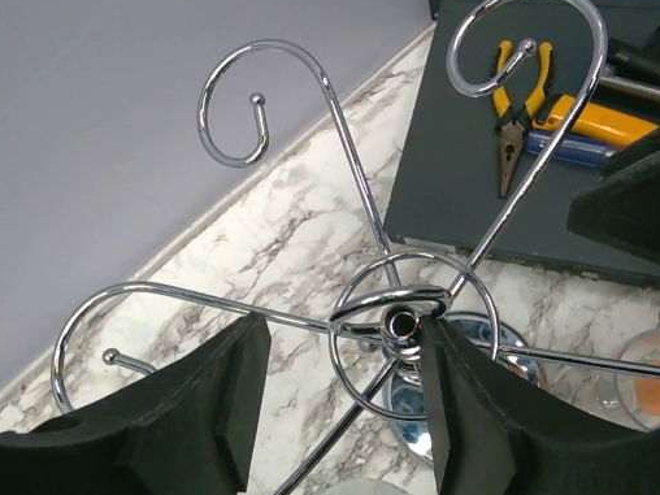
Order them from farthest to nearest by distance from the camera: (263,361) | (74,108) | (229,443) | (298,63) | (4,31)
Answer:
(298,63), (74,108), (4,31), (263,361), (229,443)

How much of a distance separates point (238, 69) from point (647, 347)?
0.415 metres

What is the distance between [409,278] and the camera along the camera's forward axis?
504mm

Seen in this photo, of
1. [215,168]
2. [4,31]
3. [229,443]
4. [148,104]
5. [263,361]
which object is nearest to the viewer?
[229,443]

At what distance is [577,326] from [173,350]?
0.409 m

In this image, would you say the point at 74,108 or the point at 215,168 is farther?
the point at 215,168

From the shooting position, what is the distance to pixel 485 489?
0.072 metres

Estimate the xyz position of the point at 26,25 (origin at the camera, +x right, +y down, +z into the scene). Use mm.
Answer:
(-207, -152, 364)

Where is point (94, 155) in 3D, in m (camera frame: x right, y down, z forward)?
(-0.210, -0.082, 0.470)

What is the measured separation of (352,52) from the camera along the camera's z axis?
1.855 ft

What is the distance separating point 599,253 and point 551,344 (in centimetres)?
9.2

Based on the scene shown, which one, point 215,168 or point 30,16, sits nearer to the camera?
point 30,16

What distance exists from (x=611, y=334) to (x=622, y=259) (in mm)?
72

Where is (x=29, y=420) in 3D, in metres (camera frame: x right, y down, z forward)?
(-0.334, 0.193, 0.581)

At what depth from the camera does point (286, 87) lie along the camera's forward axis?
1.791 feet

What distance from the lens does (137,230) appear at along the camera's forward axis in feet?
1.852

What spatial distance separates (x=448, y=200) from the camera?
471 mm

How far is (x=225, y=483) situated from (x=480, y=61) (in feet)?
1.625

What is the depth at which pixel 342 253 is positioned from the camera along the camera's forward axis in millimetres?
534

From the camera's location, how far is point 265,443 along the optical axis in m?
0.493

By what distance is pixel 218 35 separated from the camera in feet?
1.500

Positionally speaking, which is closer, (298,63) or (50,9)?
(50,9)

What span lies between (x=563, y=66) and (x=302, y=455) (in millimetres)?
448
